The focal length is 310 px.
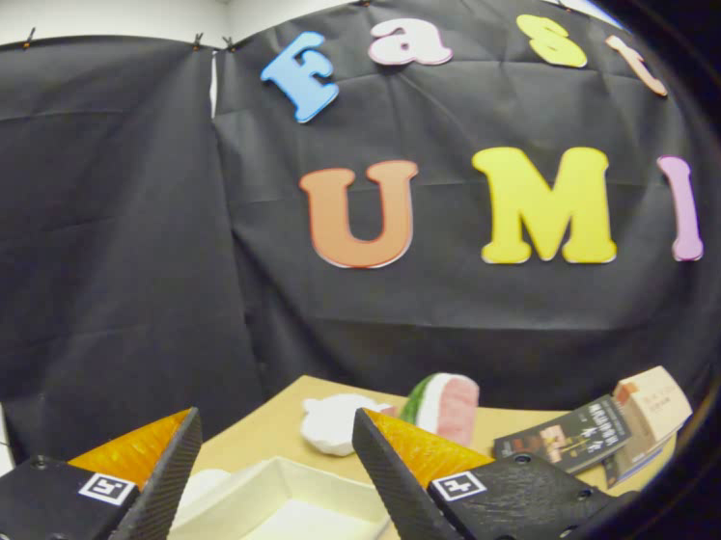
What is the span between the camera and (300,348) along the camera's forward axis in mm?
952

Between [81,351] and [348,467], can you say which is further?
[81,351]

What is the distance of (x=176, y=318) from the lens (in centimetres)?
81.4

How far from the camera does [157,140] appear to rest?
75.4cm

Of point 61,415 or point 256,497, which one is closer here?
point 256,497

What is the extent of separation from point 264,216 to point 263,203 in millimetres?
47

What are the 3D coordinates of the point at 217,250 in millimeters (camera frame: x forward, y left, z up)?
(922, 454, 75)

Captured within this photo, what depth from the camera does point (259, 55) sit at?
0.85m

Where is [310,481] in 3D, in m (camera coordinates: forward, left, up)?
(0.335, 0.047, -0.341)

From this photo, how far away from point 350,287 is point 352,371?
288 millimetres

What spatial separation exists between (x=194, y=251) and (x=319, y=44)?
924 millimetres

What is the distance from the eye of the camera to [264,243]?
93.4 centimetres

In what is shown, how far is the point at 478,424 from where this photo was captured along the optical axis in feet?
1.90

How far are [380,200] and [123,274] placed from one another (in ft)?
2.51

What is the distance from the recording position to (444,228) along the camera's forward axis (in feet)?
2.46

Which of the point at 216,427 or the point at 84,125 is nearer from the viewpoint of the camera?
the point at 84,125

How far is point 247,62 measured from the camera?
878mm

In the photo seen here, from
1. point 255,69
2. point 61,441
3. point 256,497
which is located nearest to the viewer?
point 256,497

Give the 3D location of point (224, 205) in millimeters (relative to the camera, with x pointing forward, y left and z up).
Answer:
(941, 441, 250)

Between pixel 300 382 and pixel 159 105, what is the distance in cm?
114.5

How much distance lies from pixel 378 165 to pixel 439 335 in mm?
526

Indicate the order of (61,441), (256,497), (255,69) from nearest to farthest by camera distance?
(256,497) < (61,441) < (255,69)

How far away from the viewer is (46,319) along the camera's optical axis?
1.679 ft
